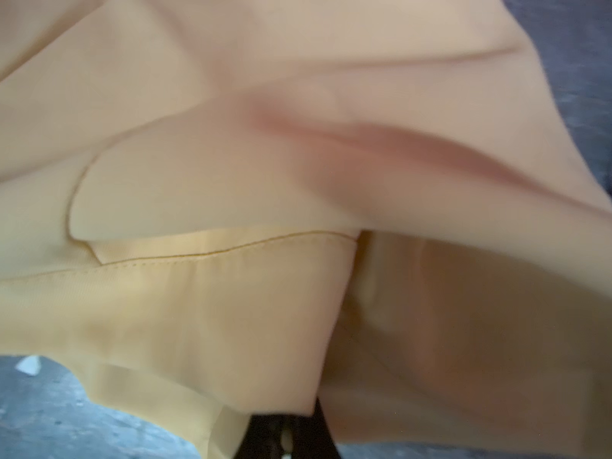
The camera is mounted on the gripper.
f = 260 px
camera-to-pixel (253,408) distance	2.9 inches
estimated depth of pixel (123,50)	4.6 inches
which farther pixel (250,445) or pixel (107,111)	Pixel (107,111)
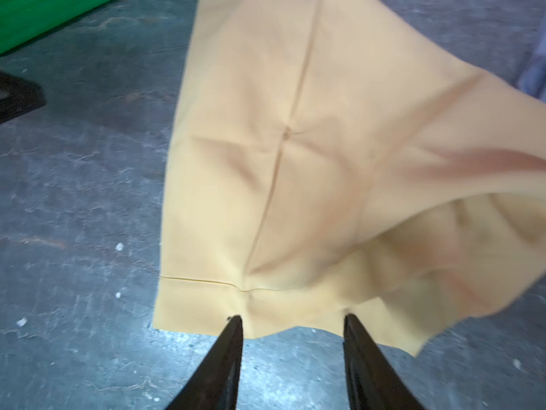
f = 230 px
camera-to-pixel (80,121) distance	11.3 inches
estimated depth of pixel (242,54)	8.1 inches
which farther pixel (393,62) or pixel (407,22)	Pixel (407,22)
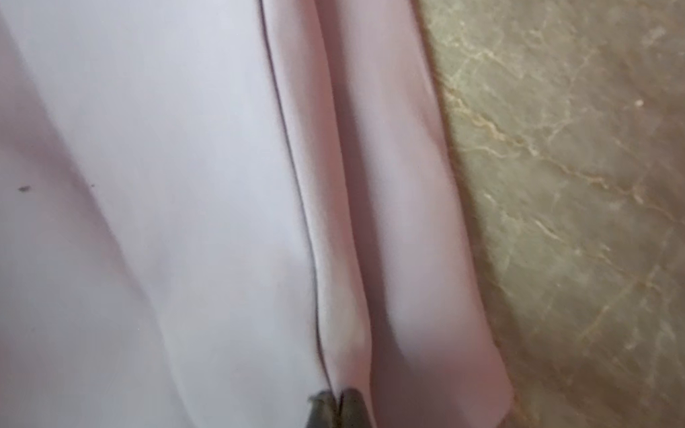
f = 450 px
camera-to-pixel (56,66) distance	4.5 inches
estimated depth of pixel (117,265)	4.4 inches
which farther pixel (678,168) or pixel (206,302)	Pixel (678,168)
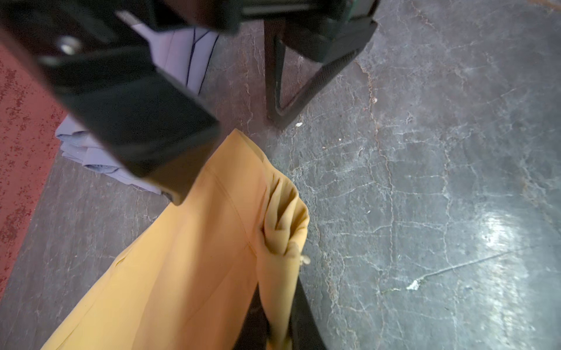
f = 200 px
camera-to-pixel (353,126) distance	6.5 inches
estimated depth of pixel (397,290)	5.0 inches
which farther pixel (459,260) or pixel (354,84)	Pixel (354,84)
